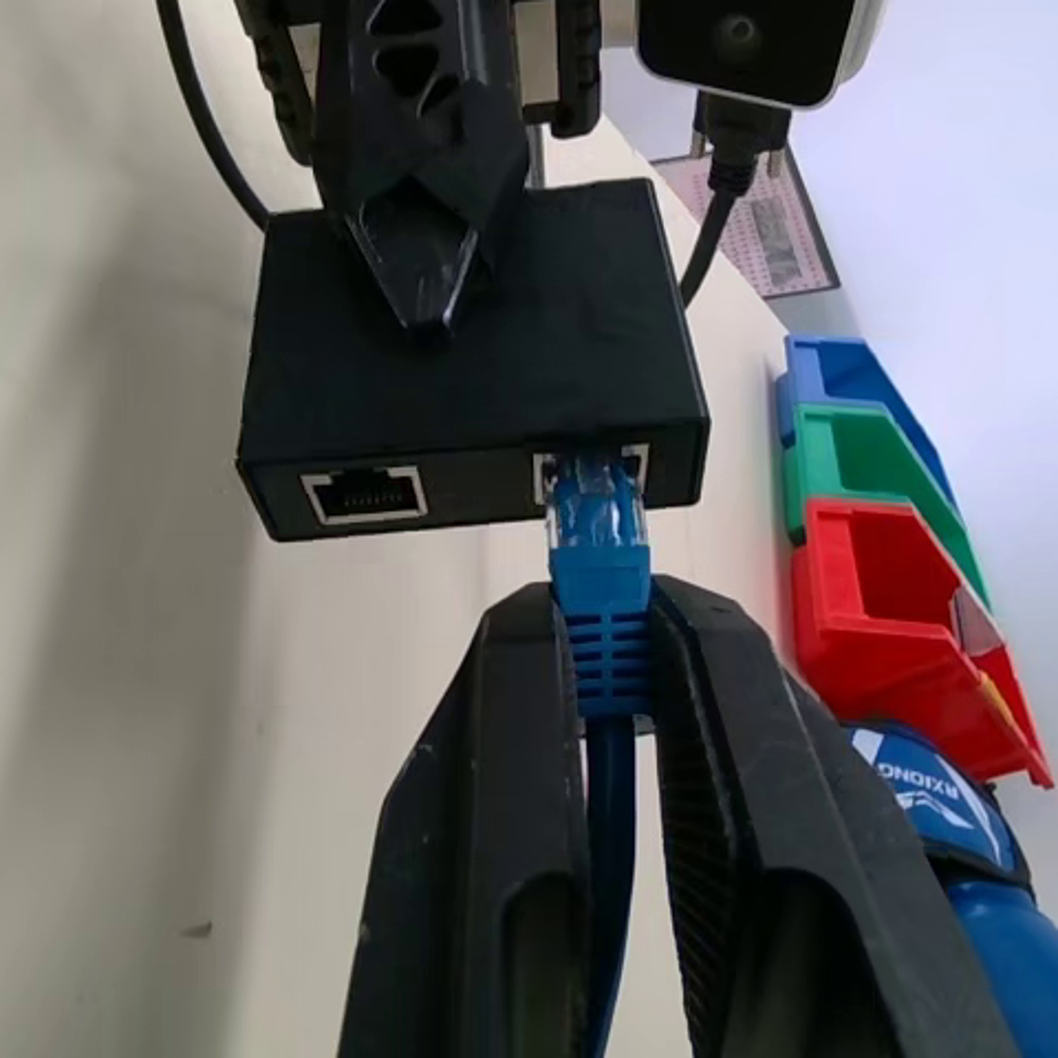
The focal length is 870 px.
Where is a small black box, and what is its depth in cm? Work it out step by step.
Pixel: (375, 430)
Opposite edges: (248, 383), (689, 339)
Span in the image = √((689 − 248)² + (383 − 339)²) = 443 px
Real span ≈ 5.9 cm
Depth = focal length × real span ÷ span in the image = 870 × 5.9 ÷ 443 = 11.6 cm
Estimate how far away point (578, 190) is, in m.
0.131
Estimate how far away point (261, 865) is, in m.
0.182
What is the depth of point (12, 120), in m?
0.215
